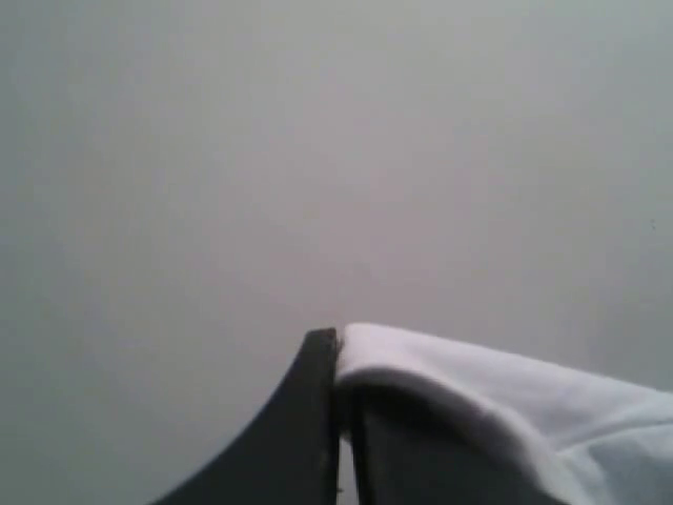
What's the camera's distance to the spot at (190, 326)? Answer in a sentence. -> The spot at (190, 326) has a depth from the camera of 41.0 cm.
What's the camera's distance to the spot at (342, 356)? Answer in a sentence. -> The spot at (342, 356) has a depth from the camera of 10.4 cm.
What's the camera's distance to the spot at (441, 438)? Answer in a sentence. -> The spot at (441, 438) has a depth from the camera of 7.3 cm.
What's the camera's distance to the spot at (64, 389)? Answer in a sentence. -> The spot at (64, 389) has a depth from the camera of 39.3 cm.
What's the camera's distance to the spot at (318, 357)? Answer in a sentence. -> The spot at (318, 357) has a depth from the camera of 10.0 cm.
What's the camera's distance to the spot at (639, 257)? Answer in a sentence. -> The spot at (639, 257) has a depth from the camera of 48.1 cm.
